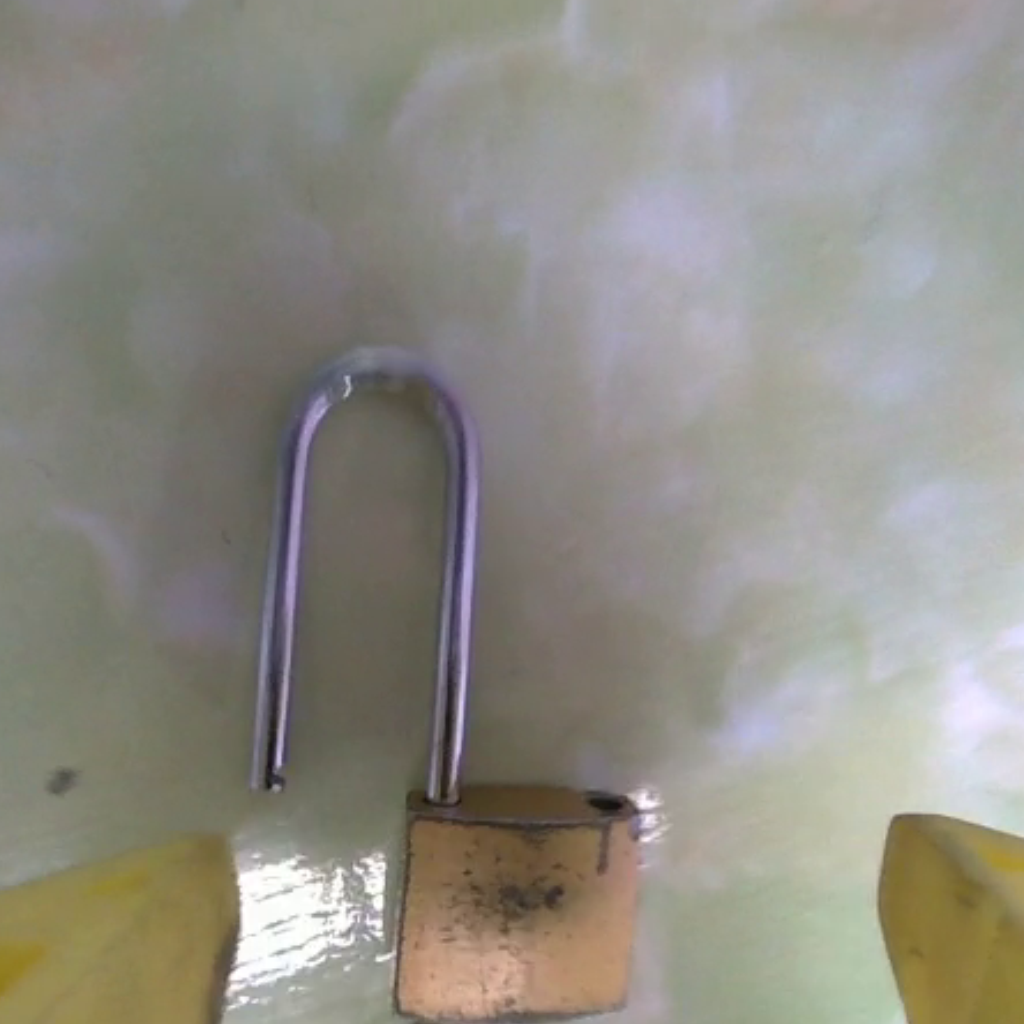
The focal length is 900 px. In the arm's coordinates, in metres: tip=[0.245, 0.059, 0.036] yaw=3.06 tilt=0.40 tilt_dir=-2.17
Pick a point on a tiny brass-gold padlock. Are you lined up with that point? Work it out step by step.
Tiny brass-gold padlock: pixel (515, 898)
Spot straight below the gripper: (529, 807)
Offset right in the image ≈ -0.001 m
Offset up in the image ≈ -0.011 m
Image right, in the arm's axes = (cos(yaw), sin(yaw)) = (cos(3.06), sin(3.06)) = (-0.997, 0.082)
Image up, in the arm's axes = (-sin(yaw), cos(yaw)) = (-0.082, -0.997)
Move = offset right × image right + offset up × image up = -0.001 × (-0.997, 0.082) + (-0.011) × (-0.082, -0.997) = (0.002, 0.011) m
Goal = tip + move = (0.245, 0.059) + (0.002, 0.011) = (0.247, 0.070) m
Length of the move = √(0.002² + 0.011²) = 0.011 m
Lined up (within 0.02 m)? 0.011 < 0.02, so yes
